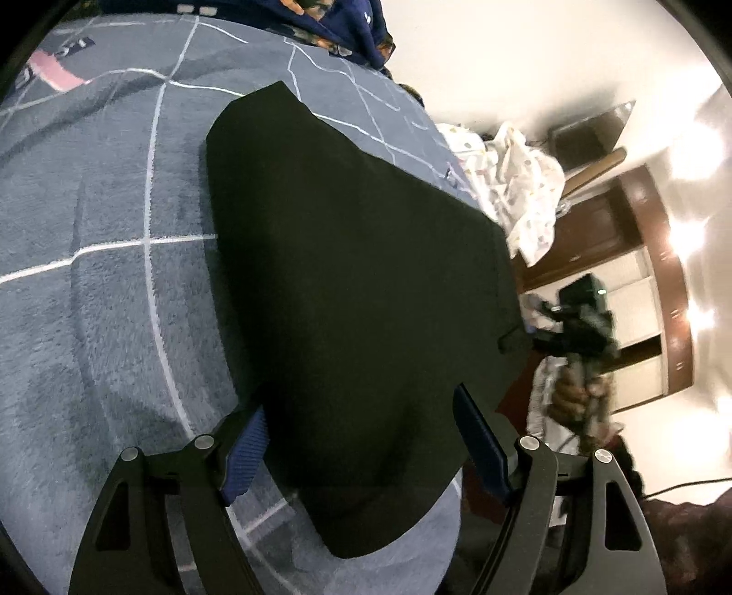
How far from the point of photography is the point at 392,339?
136mm

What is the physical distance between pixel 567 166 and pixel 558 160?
0.15m

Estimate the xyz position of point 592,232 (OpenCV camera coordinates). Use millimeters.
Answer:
(2548, -857, 2318)

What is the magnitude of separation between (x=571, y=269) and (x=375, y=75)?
3.27 metres

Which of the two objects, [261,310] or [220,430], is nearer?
[220,430]

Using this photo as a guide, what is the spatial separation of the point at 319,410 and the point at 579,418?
1.085ft

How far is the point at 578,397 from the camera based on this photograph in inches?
10.11

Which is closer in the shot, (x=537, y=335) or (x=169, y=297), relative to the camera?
(x=169, y=297)

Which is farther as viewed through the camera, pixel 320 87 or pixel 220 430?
pixel 320 87

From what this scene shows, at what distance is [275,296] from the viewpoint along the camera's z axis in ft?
0.33

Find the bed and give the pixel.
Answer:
[101,284]

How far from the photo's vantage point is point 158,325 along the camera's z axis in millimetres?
84

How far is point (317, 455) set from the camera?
0.09 m

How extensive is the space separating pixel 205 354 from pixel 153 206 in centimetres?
7.2

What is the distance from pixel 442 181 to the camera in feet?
1.32

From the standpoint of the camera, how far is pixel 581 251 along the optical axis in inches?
97.48

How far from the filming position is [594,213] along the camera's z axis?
7.385 feet

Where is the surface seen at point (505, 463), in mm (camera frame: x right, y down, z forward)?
(39, 44, 62)
